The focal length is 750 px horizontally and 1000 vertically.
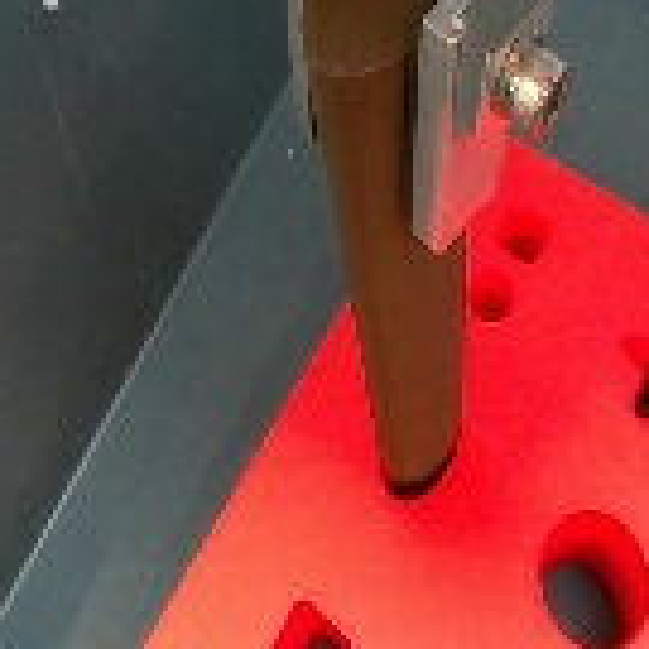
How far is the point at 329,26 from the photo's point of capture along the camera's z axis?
0.119m

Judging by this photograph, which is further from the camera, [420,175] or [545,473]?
[545,473]

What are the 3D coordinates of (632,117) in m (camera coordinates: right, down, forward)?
(0.155, -0.078, 0.369)

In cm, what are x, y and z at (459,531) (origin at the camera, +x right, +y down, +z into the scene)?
(4.6, 5.3, 25.7)

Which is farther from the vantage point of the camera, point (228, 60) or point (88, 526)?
point (228, 60)

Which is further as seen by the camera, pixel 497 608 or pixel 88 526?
pixel 88 526

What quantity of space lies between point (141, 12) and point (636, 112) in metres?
0.242

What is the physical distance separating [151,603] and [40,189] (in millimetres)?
135

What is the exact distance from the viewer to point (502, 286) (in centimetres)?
29.6

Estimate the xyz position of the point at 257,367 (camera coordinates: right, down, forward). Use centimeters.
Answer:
(-3.1, 1.5, 34.9)

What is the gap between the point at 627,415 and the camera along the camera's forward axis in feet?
0.861

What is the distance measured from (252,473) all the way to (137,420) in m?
0.093

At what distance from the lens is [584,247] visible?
29.0 centimetres

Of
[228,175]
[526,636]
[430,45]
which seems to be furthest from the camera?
[228,175]

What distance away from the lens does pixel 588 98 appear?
37.7 cm

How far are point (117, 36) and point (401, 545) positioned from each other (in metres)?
0.201

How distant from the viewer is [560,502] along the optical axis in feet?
0.837

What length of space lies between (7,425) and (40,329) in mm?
32

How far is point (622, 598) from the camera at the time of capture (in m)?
0.269

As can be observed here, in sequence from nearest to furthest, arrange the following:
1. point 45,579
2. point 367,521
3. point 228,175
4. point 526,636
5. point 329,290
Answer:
point 526,636
point 367,521
point 45,579
point 329,290
point 228,175

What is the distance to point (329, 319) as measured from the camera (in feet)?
1.157

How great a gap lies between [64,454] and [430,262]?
231mm

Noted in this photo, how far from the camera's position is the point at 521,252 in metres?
0.316
